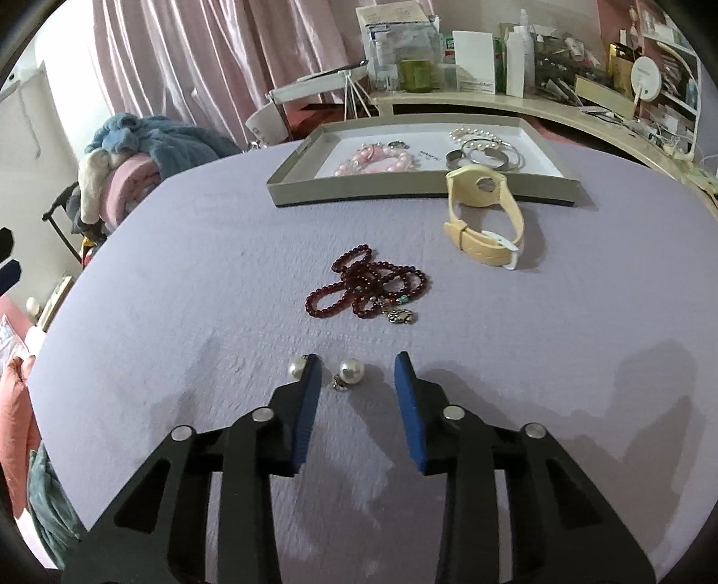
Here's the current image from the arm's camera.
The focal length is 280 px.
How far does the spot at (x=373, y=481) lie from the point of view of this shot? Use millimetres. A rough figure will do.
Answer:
103
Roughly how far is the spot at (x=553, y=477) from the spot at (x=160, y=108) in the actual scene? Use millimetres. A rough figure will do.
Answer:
1622
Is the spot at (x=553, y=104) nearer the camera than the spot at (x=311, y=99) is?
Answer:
Yes
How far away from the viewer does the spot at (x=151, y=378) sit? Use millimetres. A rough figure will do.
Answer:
160
